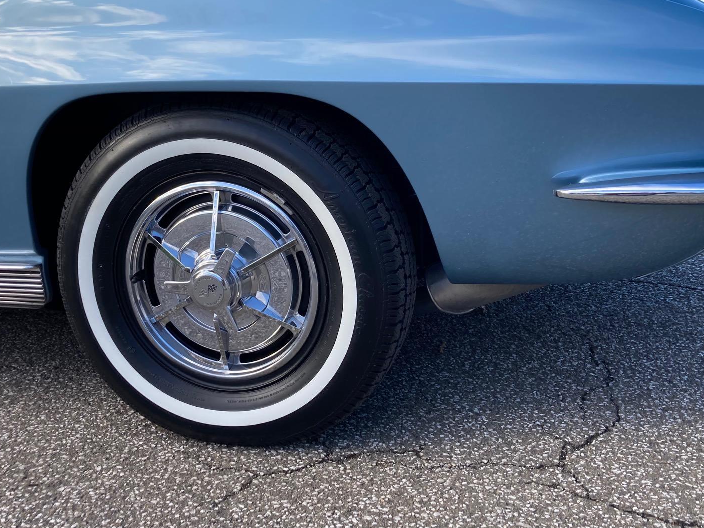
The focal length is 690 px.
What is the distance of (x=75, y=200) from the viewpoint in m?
1.67

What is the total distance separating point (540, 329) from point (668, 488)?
917mm

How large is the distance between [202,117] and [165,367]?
0.64m

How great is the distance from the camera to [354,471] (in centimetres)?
163

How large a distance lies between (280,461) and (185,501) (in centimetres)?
24

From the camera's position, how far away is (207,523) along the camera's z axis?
1.47 m

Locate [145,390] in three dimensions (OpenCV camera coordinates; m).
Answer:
(-0.51, 0.32, 1.76)

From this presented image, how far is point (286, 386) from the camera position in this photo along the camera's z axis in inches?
66.7

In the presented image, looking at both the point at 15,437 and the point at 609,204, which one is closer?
the point at 609,204

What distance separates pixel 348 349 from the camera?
1620 mm

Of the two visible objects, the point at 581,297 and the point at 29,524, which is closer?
the point at 29,524

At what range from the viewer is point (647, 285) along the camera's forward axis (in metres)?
2.83

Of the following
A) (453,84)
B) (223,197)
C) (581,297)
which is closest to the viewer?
(453,84)

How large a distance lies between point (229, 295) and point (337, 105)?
21.3 inches

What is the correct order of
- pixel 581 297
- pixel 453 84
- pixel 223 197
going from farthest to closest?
pixel 581 297 → pixel 223 197 → pixel 453 84

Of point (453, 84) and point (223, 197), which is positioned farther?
point (223, 197)

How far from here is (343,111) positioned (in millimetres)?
1548

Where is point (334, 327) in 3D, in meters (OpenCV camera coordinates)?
(-0.04, 0.15, 1.64)

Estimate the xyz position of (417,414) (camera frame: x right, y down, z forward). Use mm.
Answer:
(177, 406, 1859)

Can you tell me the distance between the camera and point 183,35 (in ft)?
5.00

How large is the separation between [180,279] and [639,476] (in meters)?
1.19

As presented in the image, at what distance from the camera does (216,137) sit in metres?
1.57

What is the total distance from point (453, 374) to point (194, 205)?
36.1 inches
